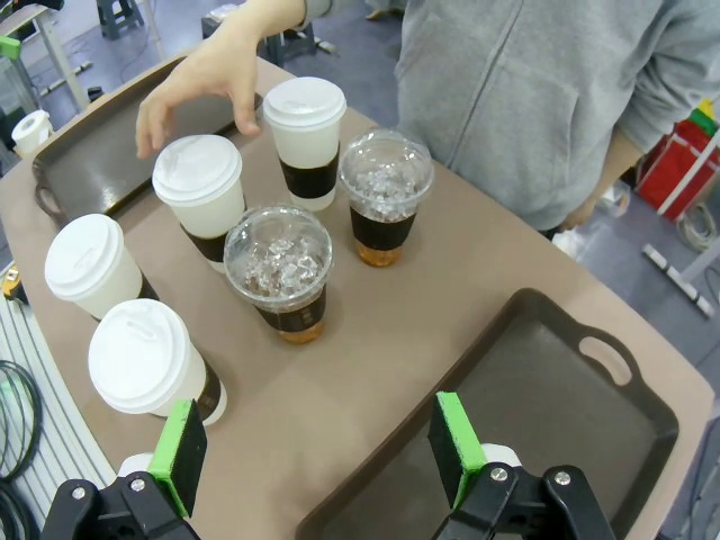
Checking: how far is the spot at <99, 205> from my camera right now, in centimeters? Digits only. 53.8
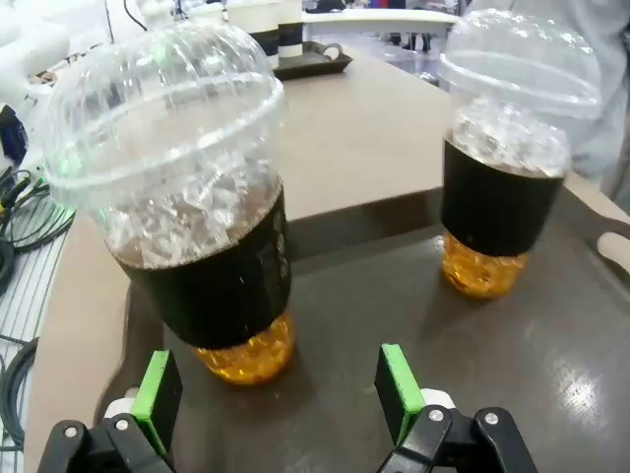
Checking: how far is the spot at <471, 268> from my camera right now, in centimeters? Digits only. 21.6
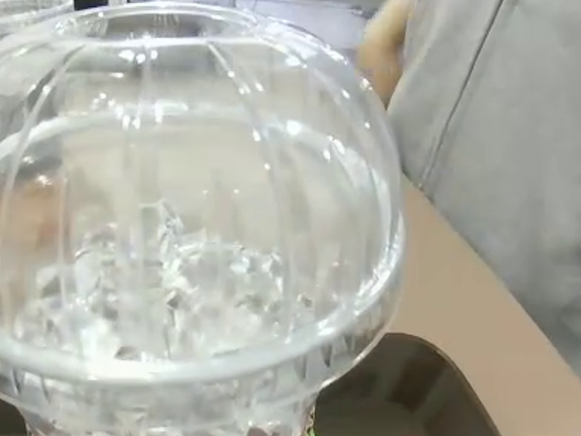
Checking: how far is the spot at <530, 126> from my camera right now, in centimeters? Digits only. 39.4
